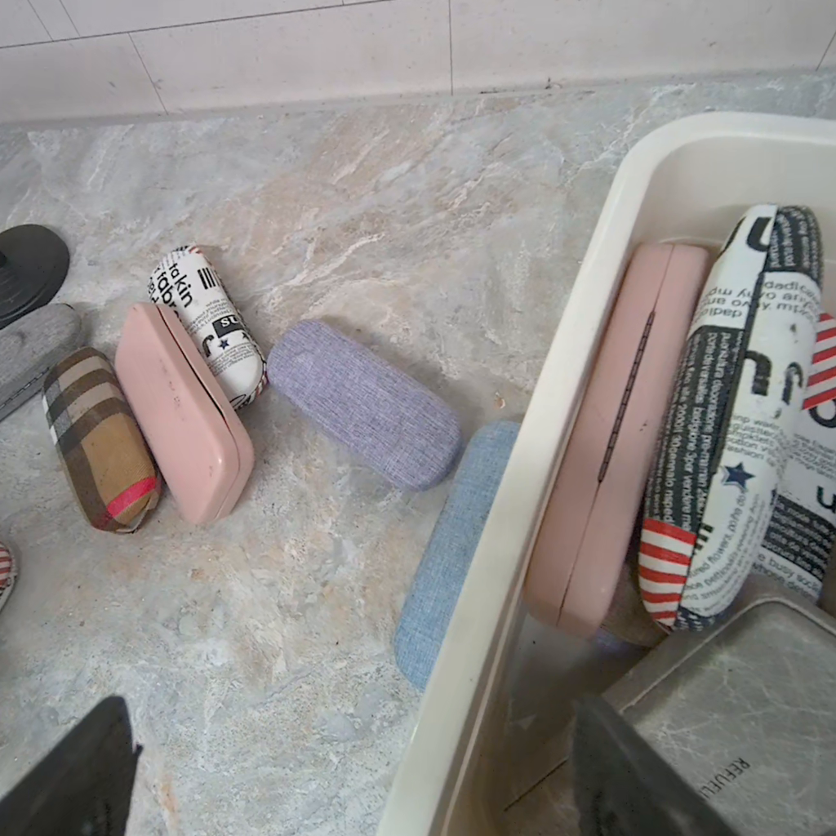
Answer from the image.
[request] Looking down the gripper's axis, how far ahead of the tips is the pink case located at column 190, row 426 (cm)?
[reply] 26.3
[request] For alignment with the pink case located at column 190, row 426, what lateral step should the arm take (cm)? Count left as positive.
[reply] 10.6
